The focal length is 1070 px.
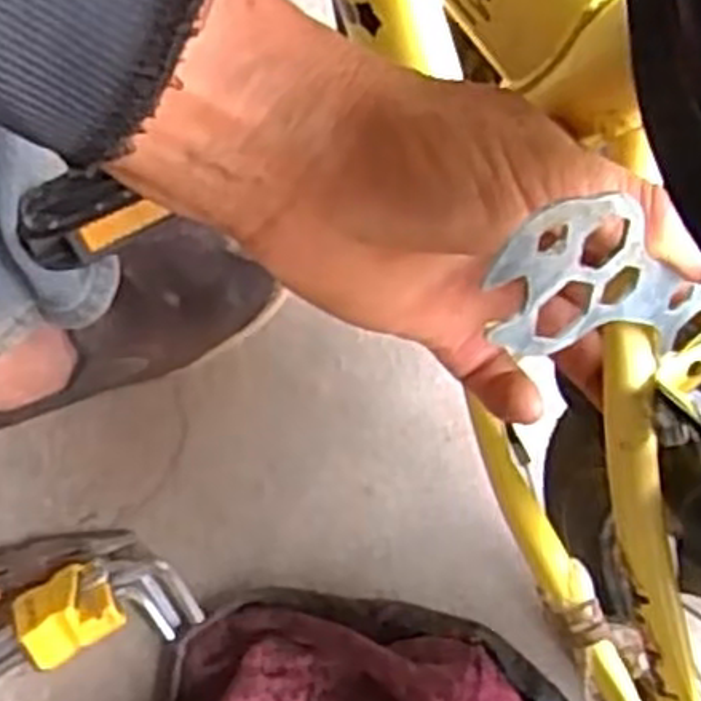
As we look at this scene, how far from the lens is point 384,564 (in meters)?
0.62

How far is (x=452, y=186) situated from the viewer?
25.8 cm

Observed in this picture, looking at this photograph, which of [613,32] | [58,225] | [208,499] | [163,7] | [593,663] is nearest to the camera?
[163,7]

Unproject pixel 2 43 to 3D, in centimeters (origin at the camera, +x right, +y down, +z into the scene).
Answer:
(-7.6, -6.7, 24.1)

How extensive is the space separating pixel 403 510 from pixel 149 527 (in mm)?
150

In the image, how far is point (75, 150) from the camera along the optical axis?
0.27 metres

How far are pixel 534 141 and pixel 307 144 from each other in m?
0.06

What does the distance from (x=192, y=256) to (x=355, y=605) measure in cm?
22.7

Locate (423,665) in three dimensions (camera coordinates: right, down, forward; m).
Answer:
(0.040, 0.172, 0.576)

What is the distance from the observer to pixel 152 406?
66.7cm

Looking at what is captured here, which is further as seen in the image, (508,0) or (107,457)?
(107,457)

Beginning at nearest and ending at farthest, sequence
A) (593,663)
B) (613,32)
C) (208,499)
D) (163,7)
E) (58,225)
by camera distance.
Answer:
(163,7), (613,32), (593,663), (58,225), (208,499)

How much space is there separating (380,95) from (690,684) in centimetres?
22.1

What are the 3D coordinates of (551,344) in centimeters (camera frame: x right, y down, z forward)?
(5.1, -0.2, 26.8)

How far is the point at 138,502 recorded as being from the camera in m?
0.64

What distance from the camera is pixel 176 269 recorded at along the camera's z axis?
638mm

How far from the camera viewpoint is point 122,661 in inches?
24.21

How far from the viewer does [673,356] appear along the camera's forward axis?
0.999ft

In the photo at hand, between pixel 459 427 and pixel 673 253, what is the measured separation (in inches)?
15.08

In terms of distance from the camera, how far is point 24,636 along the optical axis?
1.903 ft

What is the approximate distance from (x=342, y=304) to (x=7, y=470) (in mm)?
418

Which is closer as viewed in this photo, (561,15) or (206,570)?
(561,15)

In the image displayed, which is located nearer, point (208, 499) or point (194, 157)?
point (194, 157)
